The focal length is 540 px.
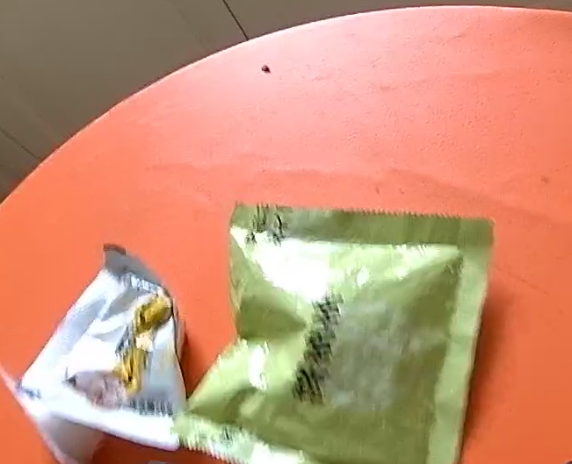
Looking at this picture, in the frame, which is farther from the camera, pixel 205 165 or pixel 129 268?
pixel 205 165

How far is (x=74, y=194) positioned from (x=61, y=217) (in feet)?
0.035

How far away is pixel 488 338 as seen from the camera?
0.122 metres

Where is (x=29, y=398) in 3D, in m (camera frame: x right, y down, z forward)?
(-0.078, 0.046, 0.143)

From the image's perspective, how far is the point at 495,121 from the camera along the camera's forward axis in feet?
0.491

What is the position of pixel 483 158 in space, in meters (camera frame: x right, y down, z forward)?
(0.055, -0.022, 0.145)

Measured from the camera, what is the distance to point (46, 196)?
226 mm

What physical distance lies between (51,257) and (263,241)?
0.107 m

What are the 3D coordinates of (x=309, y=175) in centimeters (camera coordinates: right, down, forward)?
(0.7, -1.7, 16.7)

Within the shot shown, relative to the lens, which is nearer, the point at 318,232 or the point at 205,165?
the point at 318,232

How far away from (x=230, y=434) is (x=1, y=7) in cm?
75.3

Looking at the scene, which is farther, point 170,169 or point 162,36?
point 162,36

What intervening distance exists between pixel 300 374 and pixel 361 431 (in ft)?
0.064

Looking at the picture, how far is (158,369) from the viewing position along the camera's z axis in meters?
0.141

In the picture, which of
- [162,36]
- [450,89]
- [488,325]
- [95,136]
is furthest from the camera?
[162,36]

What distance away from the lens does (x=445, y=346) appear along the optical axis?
0.121 m

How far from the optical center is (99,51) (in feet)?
2.508

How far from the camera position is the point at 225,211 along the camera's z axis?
17.5cm

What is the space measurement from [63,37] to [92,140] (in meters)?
0.607

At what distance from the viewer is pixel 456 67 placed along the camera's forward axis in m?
0.164

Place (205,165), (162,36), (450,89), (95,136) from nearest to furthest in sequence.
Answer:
(450,89), (205,165), (95,136), (162,36)

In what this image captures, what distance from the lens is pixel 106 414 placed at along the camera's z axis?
0.137 meters

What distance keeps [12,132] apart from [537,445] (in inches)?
36.29
